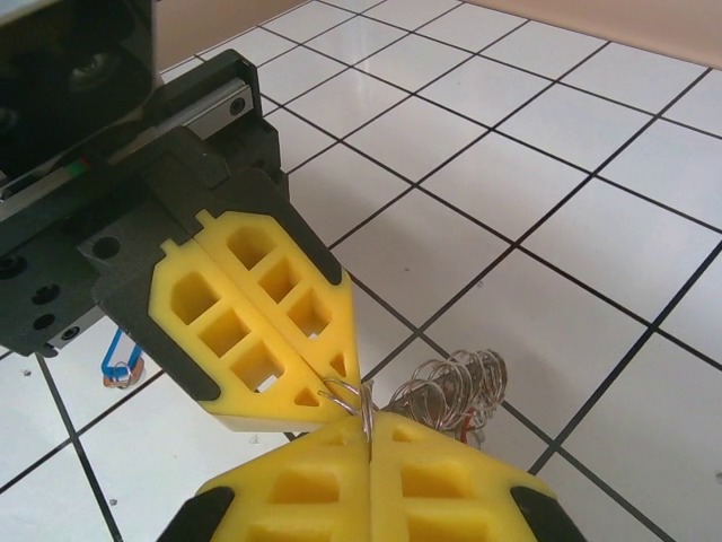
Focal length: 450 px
Give me the depth of pixel column 207, row 438.
a: 14.6 centimeters
b: 46.6 centimeters
c: 26.1 centimeters
c

From this vantage point, how far off is pixel column 81, row 164?
a: 11.6 centimeters
b: 6.6 centimeters
a

Camera distance of pixel column 498, row 58?
a: 48.2 centimeters
b: 34.3 centimeters
a

Distance of pixel column 568, row 505 relative to pixel column 502, row 270?
a: 26.2 centimeters
b: 14.8 centimeters
c: 8.4 centimeters
d: 4.7 centimeters
b

What's the depth to pixel column 502, row 270?
a: 65.9 centimeters
b: 45.1 centimeters
c: 96.4 centimeters
d: 30.8 centimeters
d

Is pixel column 568, row 505 further away from the camera than pixel column 389, row 127?
a: No
b: Yes
a

Straight-line distance, pixel column 498, row 58 to pixel column 81, row 164?
a: 90.4 centimeters
b: 47.6 centimeters
b

How far does the camera sit from pixel column 307, row 248?
a: 20.4 centimeters
b: 12.2 centimeters
b

